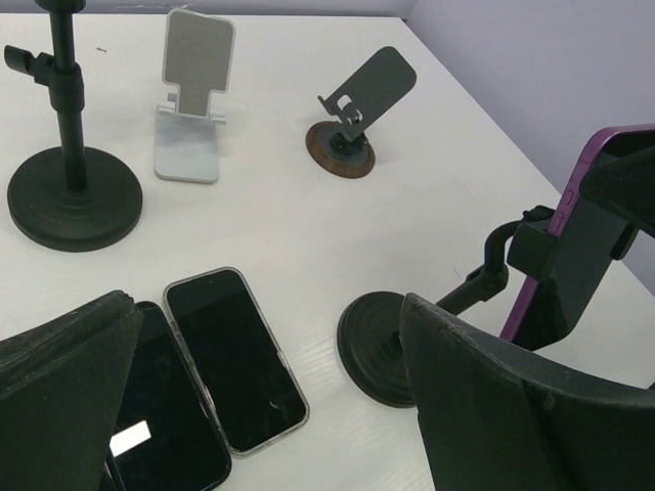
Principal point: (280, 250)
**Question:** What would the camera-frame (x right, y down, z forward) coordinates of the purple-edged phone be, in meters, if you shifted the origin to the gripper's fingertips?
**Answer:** (0.170, -0.027, 0.086)

